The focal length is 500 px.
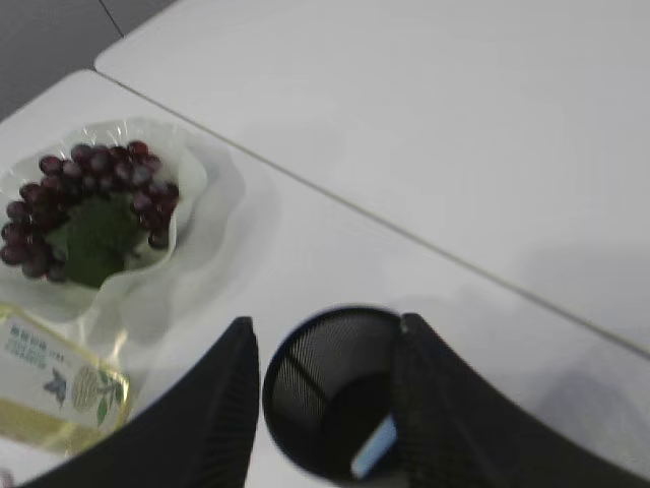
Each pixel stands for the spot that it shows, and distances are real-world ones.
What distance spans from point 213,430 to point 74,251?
0.363 meters

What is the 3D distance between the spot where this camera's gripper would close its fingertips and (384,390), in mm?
207

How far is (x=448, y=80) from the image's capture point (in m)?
0.489

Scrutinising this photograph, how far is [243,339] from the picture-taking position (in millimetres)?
103

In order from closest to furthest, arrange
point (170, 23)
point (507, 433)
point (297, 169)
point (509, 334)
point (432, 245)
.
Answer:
point (507, 433), point (509, 334), point (432, 245), point (297, 169), point (170, 23)

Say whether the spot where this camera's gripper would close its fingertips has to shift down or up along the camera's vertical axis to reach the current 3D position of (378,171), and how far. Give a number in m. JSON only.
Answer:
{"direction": "up", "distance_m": 0.073}

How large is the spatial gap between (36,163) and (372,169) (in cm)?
32.3

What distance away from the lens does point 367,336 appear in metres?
0.266

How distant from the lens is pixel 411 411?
10.1 centimetres

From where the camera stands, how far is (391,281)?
369 mm

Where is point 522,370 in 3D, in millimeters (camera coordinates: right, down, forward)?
(120, 89, 307)

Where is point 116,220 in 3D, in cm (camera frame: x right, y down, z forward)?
(-17.9, -0.4, 42.7)

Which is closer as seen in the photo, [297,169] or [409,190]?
[409,190]

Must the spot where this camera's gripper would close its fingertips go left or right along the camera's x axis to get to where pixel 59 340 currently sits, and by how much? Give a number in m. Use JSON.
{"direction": "left", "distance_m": 0.164}

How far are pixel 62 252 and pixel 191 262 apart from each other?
9.8 cm

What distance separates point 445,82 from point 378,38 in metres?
0.120

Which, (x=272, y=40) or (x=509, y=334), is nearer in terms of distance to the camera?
(x=509, y=334)

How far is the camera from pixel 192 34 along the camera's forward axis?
687 mm

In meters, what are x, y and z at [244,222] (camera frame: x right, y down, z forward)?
(-0.074, -0.002, 0.444)

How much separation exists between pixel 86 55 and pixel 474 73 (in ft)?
2.836

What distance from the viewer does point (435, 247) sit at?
1.236 feet

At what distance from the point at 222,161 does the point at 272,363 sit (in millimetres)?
302

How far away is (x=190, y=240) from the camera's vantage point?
1.465 feet

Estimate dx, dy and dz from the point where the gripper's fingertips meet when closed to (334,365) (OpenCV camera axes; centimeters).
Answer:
(0.6, 5.6, 16.6)

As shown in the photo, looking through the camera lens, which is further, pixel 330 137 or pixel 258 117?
pixel 258 117

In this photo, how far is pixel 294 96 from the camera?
1.764ft

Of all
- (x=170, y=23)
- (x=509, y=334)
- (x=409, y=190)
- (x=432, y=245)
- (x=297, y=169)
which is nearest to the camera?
(x=509, y=334)
